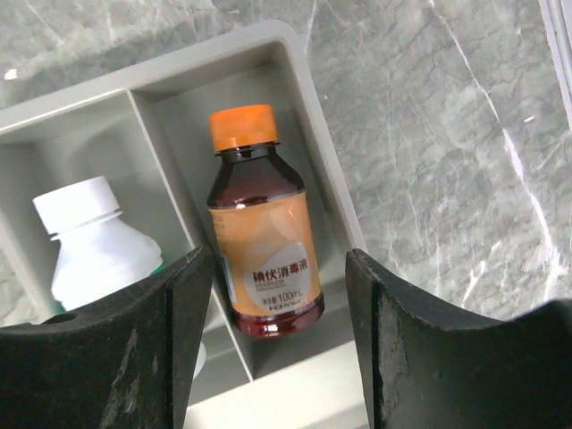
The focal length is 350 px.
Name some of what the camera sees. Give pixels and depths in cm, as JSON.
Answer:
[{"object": "orange-capped brown bottle", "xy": [264, 241], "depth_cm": 14.6}]

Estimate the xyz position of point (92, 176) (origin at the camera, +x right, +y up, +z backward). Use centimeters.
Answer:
(-10.0, 1.8, -17.4)

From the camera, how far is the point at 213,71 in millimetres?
155

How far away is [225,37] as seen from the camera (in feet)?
0.460

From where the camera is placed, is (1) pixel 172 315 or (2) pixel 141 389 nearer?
(2) pixel 141 389

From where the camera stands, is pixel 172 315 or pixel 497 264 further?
pixel 497 264

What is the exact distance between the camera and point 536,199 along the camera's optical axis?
21.0 cm

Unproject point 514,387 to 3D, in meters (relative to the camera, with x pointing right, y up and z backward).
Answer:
(0.029, -0.023, -0.045)

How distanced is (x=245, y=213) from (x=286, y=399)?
12.9cm

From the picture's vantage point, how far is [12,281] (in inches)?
6.98

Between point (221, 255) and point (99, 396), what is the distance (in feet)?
0.297

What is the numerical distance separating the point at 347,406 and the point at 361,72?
195 millimetres

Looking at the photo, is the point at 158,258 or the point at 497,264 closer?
the point at 158,258

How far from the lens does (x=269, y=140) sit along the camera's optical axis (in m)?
0.149

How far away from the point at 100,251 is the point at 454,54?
200mm

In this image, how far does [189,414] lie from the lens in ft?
0.658

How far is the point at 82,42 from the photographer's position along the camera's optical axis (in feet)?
0.538

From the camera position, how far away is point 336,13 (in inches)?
6.98
